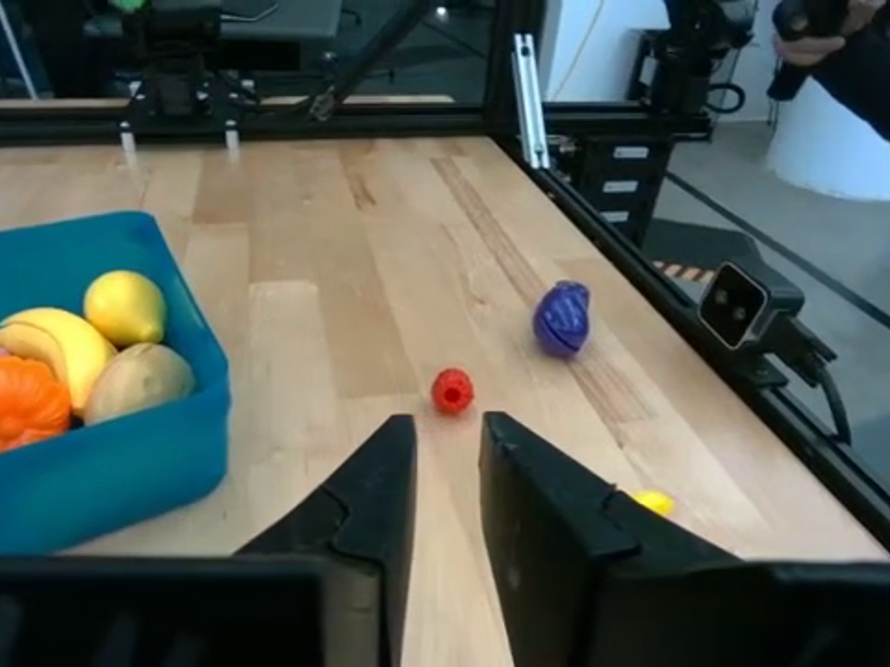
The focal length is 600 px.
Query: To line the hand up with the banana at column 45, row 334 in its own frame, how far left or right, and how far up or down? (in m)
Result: left by 0.191 m / down by 0.046 m
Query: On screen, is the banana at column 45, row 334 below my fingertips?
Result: no
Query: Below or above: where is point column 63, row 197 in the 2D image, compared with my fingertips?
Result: above
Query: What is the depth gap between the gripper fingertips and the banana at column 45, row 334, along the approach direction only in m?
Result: ~0.192 m
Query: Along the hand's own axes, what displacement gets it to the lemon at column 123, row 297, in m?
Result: left by 0.159 m / down by 0.034 m / forward by 0.217 m
